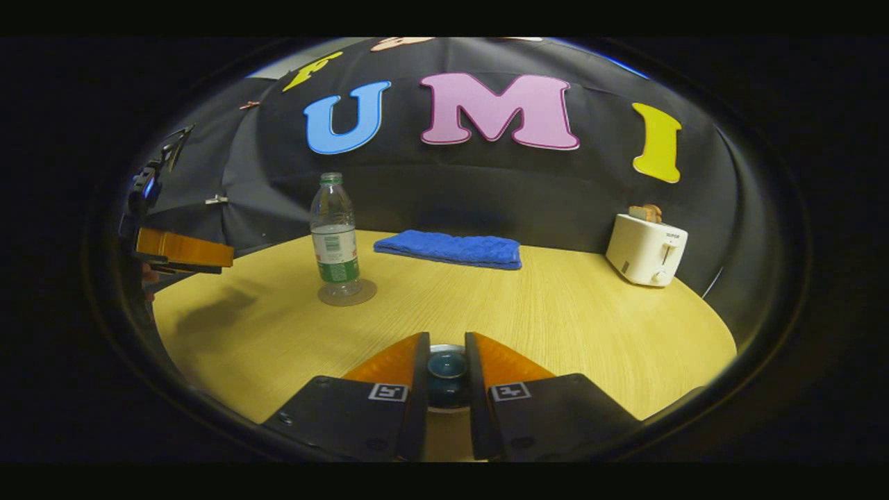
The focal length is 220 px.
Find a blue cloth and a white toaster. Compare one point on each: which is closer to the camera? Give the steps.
Blue cloth: at (474, 251), depth ≈ 54.2 cm
White toaster: at (637, 259), depth ≈ 35.9 cm
Comparison: 35.9 < 54.2
Answer: white toaster
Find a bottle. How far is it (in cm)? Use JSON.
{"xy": [331, 223], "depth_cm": 28.7}
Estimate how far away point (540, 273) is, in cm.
45.7
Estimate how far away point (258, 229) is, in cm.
77.1
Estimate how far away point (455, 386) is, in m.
0.095
